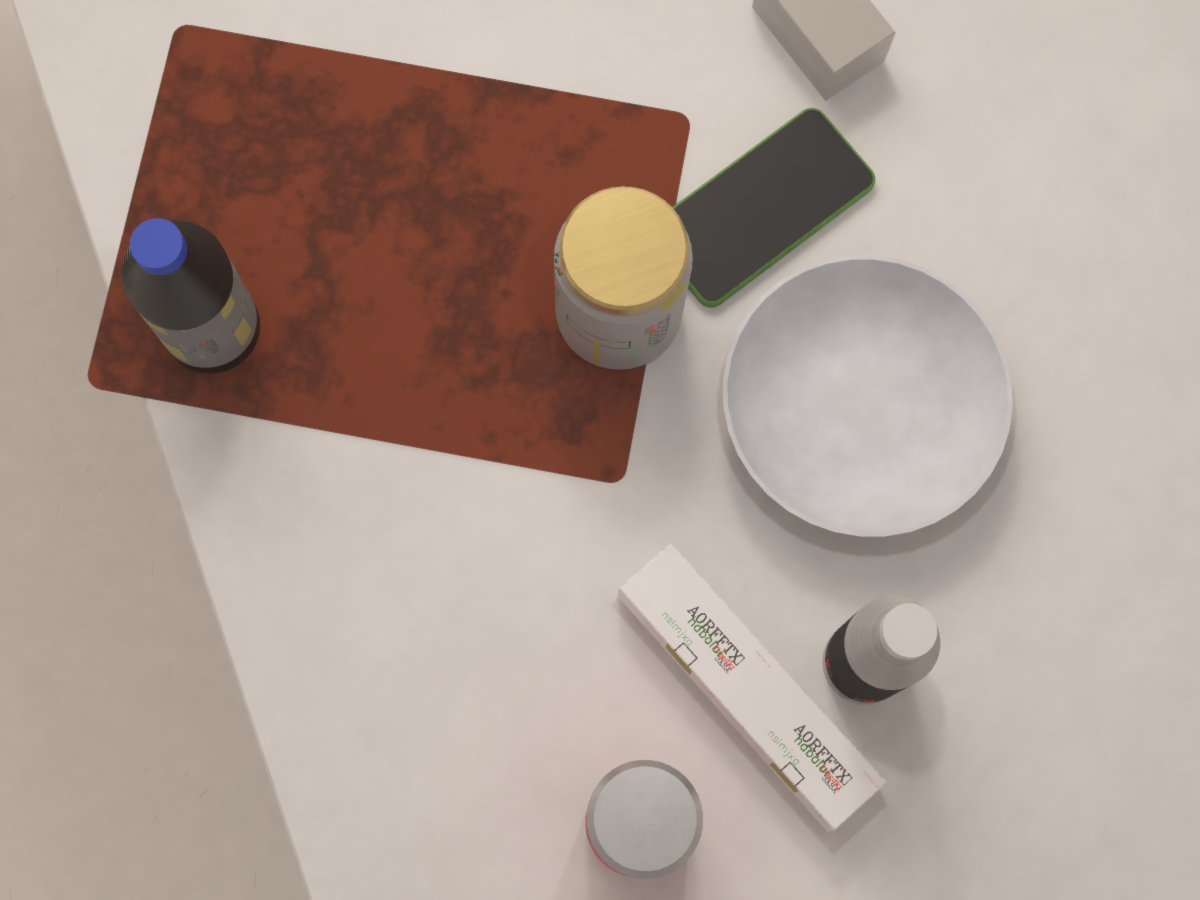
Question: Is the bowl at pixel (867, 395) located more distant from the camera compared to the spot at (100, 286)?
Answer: No.

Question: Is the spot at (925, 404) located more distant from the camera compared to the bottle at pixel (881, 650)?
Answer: Yes.

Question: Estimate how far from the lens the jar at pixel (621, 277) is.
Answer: 112 cm.

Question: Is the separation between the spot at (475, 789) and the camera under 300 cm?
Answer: Yes.

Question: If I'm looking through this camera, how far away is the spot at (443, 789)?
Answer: 119 cm.

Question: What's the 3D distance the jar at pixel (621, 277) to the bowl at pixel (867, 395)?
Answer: 21 cm.

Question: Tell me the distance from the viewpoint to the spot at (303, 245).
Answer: 126 cm.

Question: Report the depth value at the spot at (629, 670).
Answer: 121 cm.

